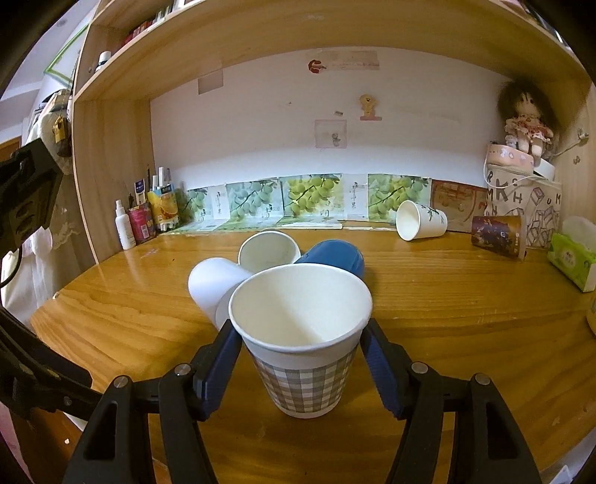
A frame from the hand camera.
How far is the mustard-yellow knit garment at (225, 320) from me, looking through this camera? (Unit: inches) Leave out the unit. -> Not in the image.
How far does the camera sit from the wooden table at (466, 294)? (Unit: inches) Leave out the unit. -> 9.0
